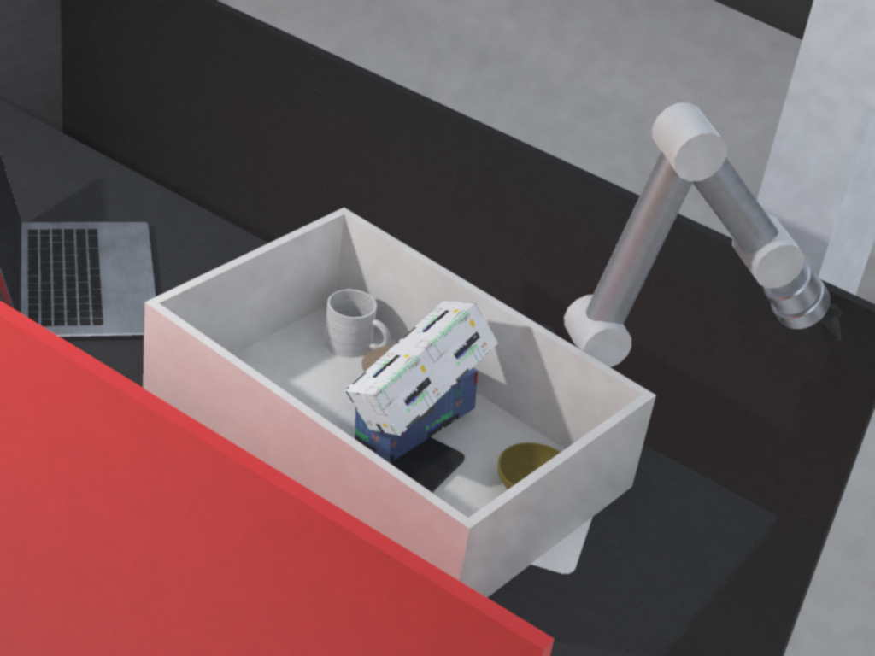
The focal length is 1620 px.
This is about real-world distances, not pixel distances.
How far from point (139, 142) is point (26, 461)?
135.6cm

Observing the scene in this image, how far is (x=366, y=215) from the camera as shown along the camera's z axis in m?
2.978

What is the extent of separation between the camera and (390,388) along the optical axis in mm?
2197

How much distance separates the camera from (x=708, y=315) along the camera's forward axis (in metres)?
2.614

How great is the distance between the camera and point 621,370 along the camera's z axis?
2.773m

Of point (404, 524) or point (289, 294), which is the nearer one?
point (404, 524)

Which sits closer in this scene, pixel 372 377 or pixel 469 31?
pixel 372 377

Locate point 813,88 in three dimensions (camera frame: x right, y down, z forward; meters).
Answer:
(0.703, -0.449, 3.032)

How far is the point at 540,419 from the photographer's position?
2387 millimetres

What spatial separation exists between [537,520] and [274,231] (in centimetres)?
119.9

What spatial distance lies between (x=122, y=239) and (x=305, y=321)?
35.1cm

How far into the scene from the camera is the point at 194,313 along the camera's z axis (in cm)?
233.3

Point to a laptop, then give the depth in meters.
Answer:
(75, 272), 2.561 meters

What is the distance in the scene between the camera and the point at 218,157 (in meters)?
3.149

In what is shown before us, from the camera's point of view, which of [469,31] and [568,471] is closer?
[568,471]

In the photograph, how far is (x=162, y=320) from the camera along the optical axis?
2.245 metres

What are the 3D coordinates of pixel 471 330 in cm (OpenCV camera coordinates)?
(4.7, 0.3, 227.3)

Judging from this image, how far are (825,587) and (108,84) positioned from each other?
179.2 cm
